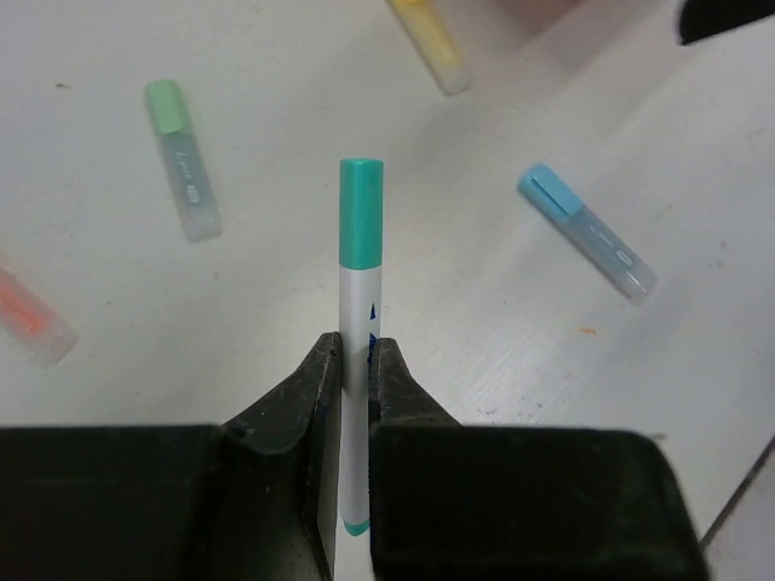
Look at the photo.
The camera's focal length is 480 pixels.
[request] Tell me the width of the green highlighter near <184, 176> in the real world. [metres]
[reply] Around 0.026 m, I'd say.
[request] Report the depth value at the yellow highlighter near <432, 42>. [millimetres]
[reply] The camera is 356 mm from the yellow highlighter near <432, 42>.
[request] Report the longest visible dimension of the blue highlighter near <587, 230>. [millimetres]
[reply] It comes to about 123 mm.
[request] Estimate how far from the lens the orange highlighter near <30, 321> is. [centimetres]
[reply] I'd say 28.6 cm.
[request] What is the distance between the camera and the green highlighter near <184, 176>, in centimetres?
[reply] I'd say 31.4 cm.
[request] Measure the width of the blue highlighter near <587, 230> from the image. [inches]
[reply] Close to 1.0 in.
